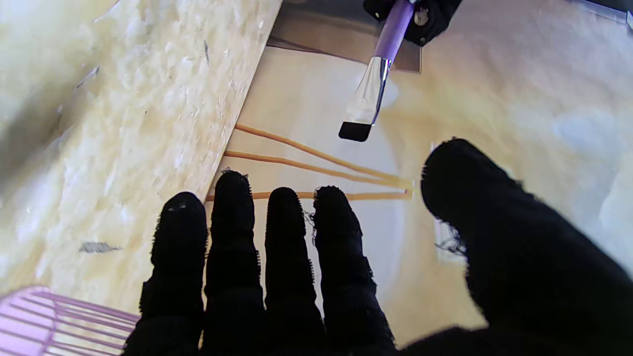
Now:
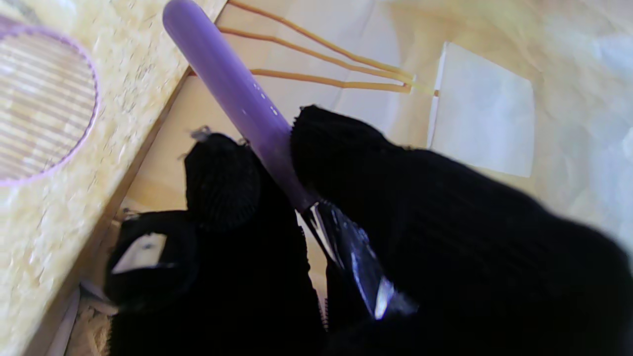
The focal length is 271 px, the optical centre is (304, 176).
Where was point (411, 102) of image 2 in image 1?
[414, 206]
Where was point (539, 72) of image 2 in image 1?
[515, 159]
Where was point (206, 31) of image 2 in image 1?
moved
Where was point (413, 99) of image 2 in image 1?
[415, 205]
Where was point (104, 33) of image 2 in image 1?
[152, 222]
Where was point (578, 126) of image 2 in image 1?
[559, 206]
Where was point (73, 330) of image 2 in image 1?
out of view
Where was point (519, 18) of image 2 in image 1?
[488, 111]
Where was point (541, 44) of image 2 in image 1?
[511, 133]
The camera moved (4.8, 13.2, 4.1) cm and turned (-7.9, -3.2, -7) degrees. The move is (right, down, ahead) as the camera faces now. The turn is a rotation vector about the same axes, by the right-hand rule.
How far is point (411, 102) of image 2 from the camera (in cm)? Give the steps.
Match in image 1: (414, 206)
Lens distortion: small
Corrected for the turn = (414, 206) rotated by (7.9, 3.2, 7) degrees = (429, 183)
Shift in y = 183 - 102 = 81 px
Pixels from centre = 183 - 176 = 7 px
Depth = (focal length * move down - pixels from centre * move ahead) / shift = (271 * 13.2 - 7 * 4.1) / 81 = (3577.2 - 28.7) / 81 = 3548.5 / 81 = 43.8 cm
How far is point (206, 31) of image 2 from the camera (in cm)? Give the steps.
Match in image 1: it moved, so can't triangulate
Depth by eye: about 9.6 cm
